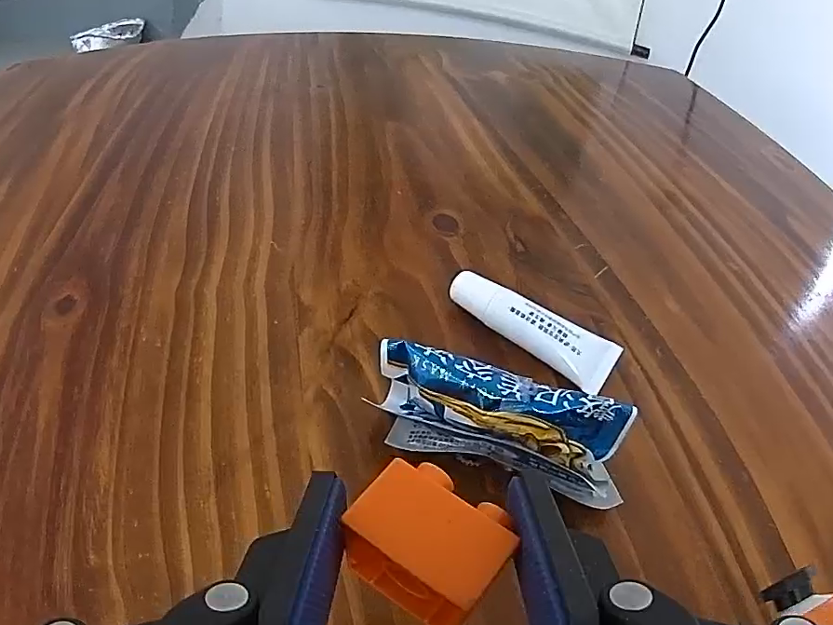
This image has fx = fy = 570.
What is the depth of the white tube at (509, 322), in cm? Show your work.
Physical span ≈ 7.9 cm
Endpoints: (448, 291), (610, 373)
Span in the image = √((610 - 448)² + (373 - 291)²) = 182 px
Distance = focal length · physical span / span in the image = 570 · 7.9 / 182 = 24.7 cm
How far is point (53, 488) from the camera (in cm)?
17.0
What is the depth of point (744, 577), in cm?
17.4
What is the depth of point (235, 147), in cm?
35.8
